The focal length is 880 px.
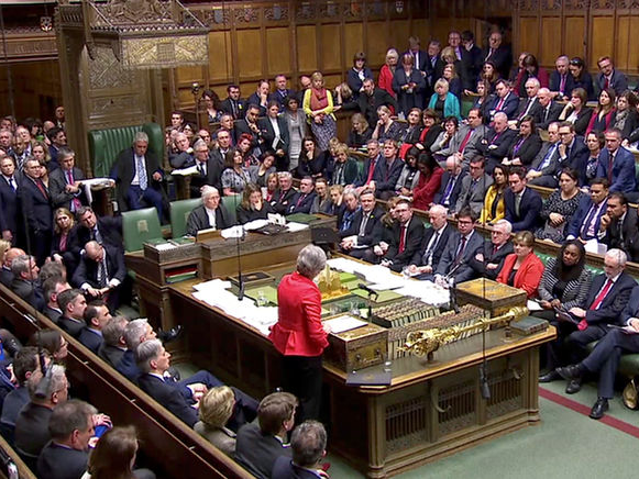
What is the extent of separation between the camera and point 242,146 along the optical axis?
10.1 meters

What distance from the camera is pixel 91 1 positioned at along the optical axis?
9.13 metres

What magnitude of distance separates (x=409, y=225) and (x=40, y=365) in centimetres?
394

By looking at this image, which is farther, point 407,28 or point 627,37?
point 407,28

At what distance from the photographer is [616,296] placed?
595 cm

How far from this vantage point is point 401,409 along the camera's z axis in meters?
5.01

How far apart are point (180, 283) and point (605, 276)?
3096 millimetres

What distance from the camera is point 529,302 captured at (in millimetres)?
6210

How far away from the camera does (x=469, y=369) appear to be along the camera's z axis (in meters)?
5.20

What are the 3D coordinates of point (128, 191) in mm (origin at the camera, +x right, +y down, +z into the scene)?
(-1955, -489, 8976)

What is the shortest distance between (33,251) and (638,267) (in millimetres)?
5241

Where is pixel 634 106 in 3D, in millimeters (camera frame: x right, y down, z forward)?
(3185, -1353, 8920)

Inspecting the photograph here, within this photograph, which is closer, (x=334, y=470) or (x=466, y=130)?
(x=334, y=470)

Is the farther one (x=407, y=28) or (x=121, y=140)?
(x=407, y=28)

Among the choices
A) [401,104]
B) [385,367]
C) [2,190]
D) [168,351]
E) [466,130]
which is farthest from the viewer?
[401,104]

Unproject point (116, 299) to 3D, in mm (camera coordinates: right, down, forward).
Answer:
(-1790, 527, 7727)

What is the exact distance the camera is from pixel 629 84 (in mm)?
11314

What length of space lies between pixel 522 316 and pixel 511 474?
1.05 meters

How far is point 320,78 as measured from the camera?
38.0 feet

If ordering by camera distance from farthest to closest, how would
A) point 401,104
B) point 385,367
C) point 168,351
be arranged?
1. point 401,104
2. point 168,351
3. point 385,367

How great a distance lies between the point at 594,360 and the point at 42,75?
1157 centimetres

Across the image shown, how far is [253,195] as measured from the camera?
796 centimetres

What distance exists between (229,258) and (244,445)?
2.96 meters
